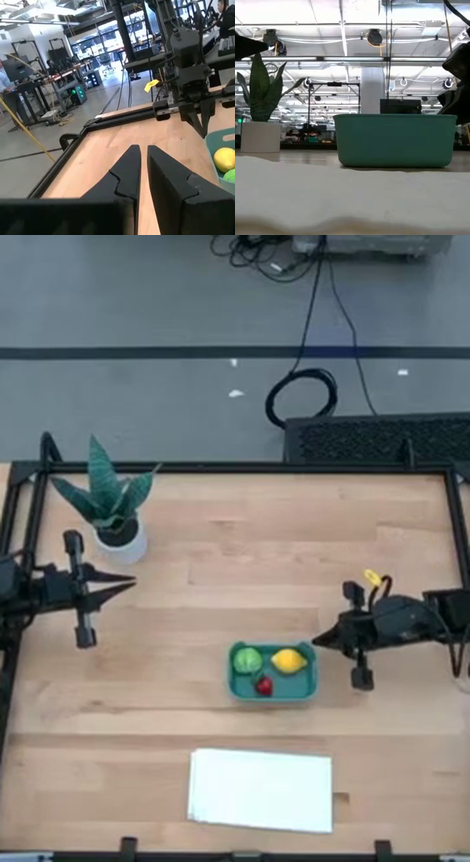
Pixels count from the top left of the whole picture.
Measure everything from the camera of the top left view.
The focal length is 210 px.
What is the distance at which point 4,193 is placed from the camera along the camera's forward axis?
7.863 feet

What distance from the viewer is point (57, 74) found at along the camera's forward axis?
473.8cm

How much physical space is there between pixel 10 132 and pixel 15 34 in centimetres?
232.4

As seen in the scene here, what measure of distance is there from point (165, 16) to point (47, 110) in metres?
4.762

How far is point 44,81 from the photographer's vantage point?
4350 mm

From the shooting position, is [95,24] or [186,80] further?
[95,24]

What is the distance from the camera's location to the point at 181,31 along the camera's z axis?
0.428m

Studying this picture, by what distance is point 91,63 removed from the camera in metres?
5.201

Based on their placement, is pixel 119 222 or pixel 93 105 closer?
pixel 119 222

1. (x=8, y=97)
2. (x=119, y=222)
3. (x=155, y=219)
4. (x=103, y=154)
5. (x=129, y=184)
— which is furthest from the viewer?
(x=8, y=97)

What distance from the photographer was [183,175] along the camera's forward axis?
0.071 metres

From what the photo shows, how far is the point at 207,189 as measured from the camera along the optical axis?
6.1 cm

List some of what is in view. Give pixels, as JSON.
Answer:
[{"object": "seated person", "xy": [229, 21]}]

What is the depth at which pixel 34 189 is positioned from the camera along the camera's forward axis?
0.506 m

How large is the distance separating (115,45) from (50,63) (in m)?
1.552

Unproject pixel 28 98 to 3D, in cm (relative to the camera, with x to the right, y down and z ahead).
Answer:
(-196.3, -41.0, 473.4)

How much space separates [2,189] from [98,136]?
7.646ft

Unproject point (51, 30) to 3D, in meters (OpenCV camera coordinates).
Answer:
(-1.612, -2.147, 5.266)
